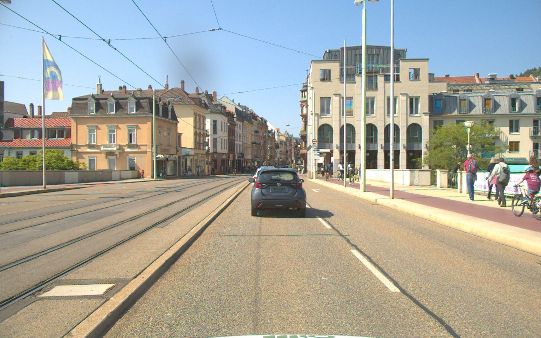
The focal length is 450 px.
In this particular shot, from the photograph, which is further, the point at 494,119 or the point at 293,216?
the point at 494,119

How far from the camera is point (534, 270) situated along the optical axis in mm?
7067

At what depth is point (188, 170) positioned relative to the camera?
74484 mm

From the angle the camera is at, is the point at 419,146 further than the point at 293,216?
Yes

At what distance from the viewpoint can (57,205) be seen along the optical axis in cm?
1929

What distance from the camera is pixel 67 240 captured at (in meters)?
9.08

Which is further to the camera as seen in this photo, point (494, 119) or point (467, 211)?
point (494, 119)

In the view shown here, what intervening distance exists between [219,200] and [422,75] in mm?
45967

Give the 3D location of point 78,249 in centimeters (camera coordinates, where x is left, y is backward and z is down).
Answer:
(353, -817, 143)

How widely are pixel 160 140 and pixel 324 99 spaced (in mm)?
24076

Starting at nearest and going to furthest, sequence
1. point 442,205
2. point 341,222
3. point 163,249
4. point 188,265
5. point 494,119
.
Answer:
point 188,265, point 163,249, point 341,222, point 442,205, point 494,119

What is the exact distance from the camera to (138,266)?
6.61m

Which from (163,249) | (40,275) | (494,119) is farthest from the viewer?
(494,119)

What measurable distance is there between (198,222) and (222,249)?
352 centimetres

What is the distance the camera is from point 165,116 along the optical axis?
66.5m

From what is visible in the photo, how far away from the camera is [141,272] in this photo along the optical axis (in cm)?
630

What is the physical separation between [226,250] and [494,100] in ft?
194

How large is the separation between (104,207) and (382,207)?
10796 mm

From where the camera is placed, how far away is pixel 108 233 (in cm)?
1013

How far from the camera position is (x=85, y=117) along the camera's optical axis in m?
61.7

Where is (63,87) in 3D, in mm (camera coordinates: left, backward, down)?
(15018, -32263, -5337)

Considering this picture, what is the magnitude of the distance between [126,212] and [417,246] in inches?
375

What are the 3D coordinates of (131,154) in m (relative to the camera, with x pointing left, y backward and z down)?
(19.39, -61.34, -1.54)
